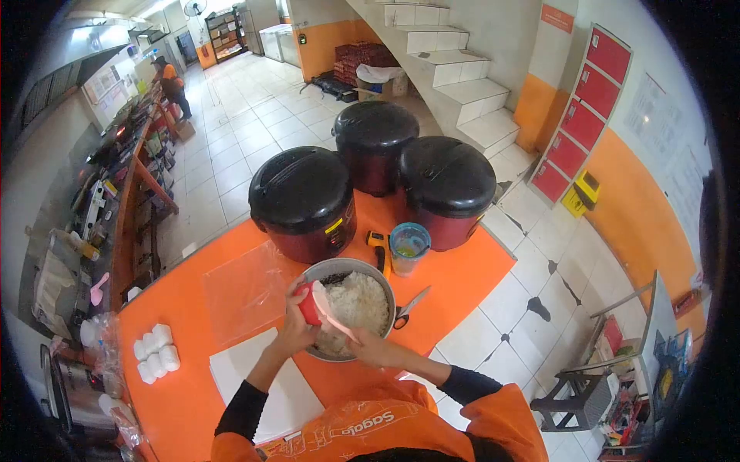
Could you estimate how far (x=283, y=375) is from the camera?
513 mm

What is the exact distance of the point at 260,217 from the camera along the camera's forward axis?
1.682ft

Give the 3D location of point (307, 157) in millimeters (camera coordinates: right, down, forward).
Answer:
(-110, -163, 508)

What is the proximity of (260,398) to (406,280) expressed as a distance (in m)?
0.461

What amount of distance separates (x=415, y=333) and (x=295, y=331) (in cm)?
31.9

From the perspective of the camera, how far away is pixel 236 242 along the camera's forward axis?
717 millimetres

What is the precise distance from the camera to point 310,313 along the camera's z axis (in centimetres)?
39.7

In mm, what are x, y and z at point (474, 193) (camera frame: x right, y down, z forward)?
(303, -94, 553)

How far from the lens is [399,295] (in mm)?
607

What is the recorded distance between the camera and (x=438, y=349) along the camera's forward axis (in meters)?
1.255

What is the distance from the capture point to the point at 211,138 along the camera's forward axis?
95.53 inches

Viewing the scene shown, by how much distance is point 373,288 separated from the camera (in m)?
0.532

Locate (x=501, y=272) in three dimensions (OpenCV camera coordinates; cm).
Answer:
(43.9, 12.9, 61.1)

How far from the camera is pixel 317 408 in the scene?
451mm
